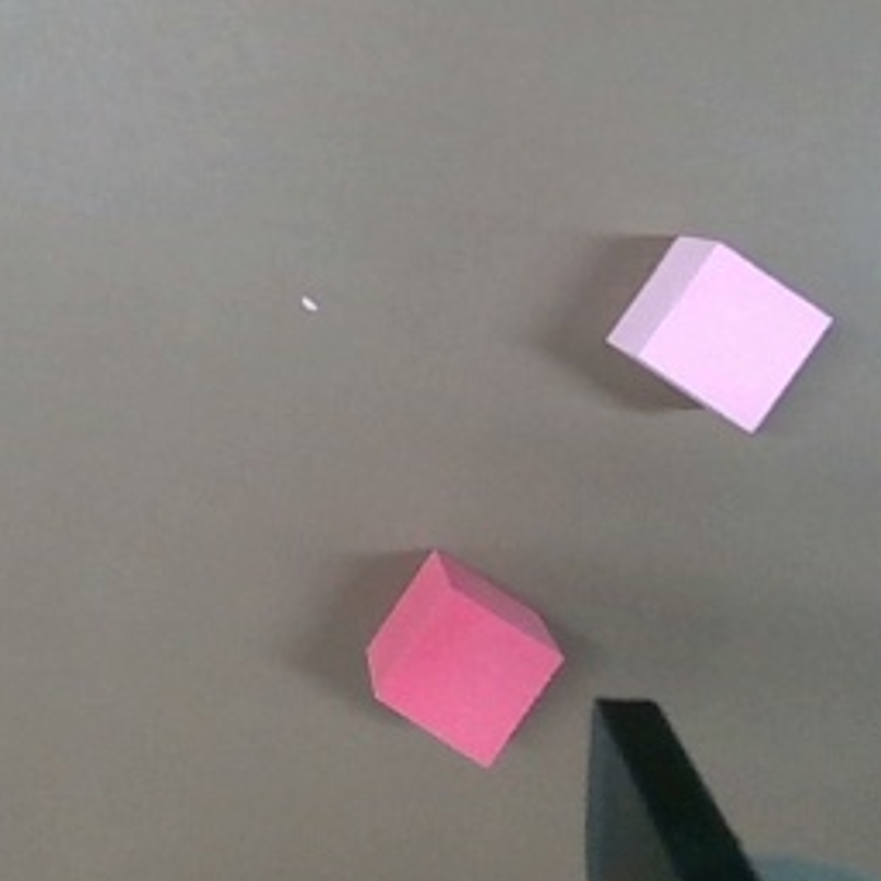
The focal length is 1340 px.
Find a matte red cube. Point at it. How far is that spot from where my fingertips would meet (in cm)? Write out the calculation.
Where the fingertips would meet: pixel (198, 767), depth ~ 16.4 cm
Matte red cube: pixel (462, 659), depth ~ 57.9 cm
Ahead = object depth - fingertip depth = 57.9 - 16.4 = 41.5 cm
Right of the fingertips ~ 8.9 cm
Down from the fingertips ~ 11.0 cm
Straight-line distance = sqrt(ahead**2 + right**2 + down**2) = sqrt(41.5**2 + 8.9**2 + 11.0**2) = 43.8 cm
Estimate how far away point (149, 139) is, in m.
0.632
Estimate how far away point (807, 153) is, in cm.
62.7
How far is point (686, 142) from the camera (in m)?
0.627
